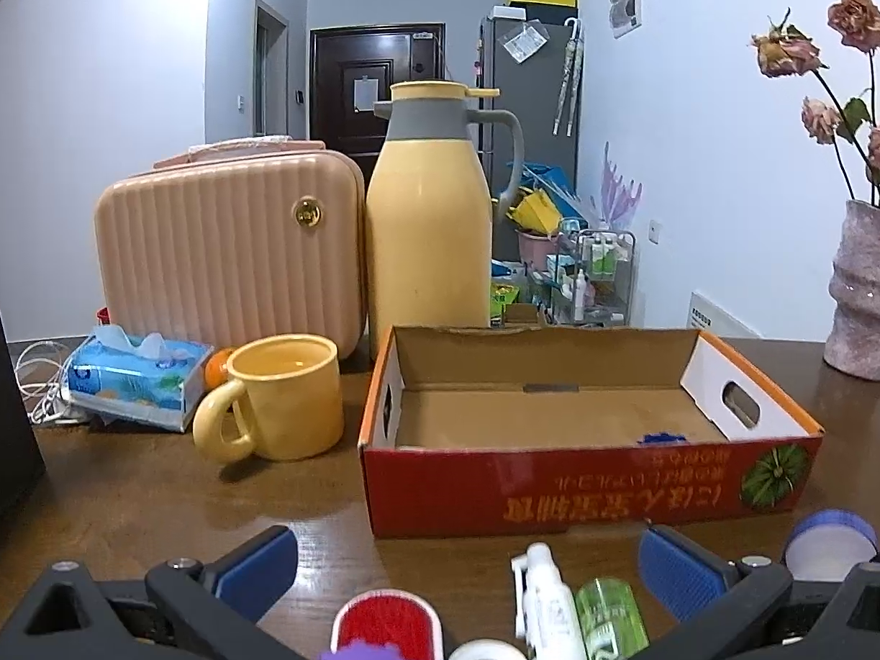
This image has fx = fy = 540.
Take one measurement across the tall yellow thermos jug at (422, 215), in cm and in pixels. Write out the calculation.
Real size ≈ 13.4 cm
Edges: (366, 211), (492, 222)
Size in the image = sqrt((492 - 366)^2 + (222 - 211)^2) = 126 px
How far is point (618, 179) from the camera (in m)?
2.229
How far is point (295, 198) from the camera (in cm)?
48.9
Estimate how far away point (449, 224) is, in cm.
52.8
